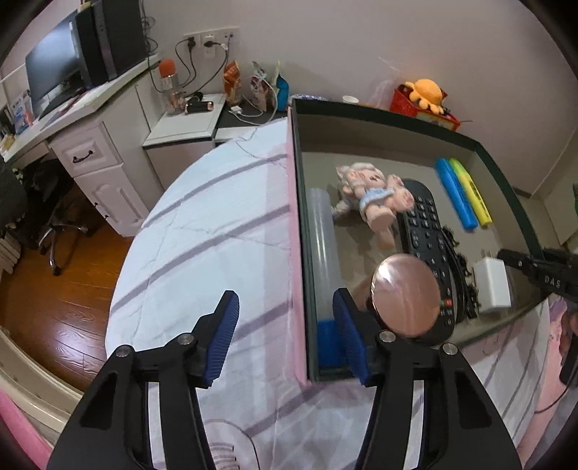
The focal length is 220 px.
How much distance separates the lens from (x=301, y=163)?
0.470ft

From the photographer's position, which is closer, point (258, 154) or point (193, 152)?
point (258, 154)

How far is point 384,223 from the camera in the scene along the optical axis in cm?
13.4

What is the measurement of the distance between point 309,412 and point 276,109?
966 millimetres

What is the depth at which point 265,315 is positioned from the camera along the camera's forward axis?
0.142 m

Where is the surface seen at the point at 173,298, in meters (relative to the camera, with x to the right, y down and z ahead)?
(-0.079, 0.043, 0.143)

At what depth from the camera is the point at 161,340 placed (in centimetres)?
12.6

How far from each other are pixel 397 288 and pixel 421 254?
7.4cm

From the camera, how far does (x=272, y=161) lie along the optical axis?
0.725 ft

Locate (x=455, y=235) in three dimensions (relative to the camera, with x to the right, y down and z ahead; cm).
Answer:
(18.1, -0.2, 18.3)

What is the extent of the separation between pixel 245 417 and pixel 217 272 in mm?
105

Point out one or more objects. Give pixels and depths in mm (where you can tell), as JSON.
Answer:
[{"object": "blue skirt", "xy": [371, 198], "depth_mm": 139}, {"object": "round copper-coloured tin", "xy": [405, 295], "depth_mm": 99}, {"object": "blue cap", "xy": [329, 346], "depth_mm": 110}, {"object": "white plug adapter", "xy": [493, 284]}]

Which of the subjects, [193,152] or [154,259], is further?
[193,152]

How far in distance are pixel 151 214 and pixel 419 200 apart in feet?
0.825

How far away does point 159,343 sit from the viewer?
0.409 ft

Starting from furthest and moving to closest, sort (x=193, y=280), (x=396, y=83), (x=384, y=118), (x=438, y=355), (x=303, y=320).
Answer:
(x=396, y=83), (x=384, y=118), (x=193, y=280), (x=303, y=320), (x=438, y=355)

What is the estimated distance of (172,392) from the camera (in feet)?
0.157

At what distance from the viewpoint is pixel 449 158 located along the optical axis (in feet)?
0.765
